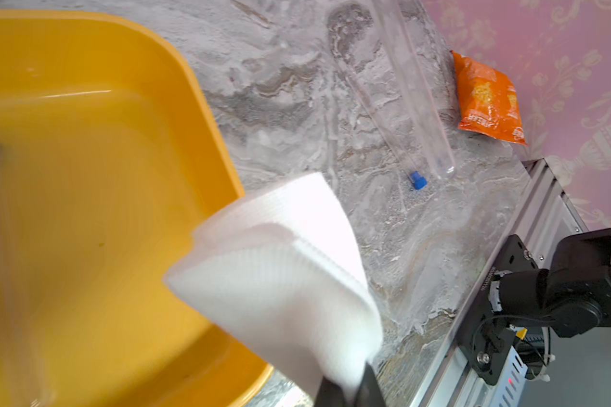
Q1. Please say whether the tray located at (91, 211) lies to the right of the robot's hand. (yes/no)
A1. No.

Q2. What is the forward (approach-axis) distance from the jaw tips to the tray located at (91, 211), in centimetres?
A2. 13.4 cm.

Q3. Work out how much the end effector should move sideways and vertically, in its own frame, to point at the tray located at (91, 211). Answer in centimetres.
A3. 17.9 cm to the left, then 2.2 cm down.

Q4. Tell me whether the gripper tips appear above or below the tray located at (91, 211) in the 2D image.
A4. Below.

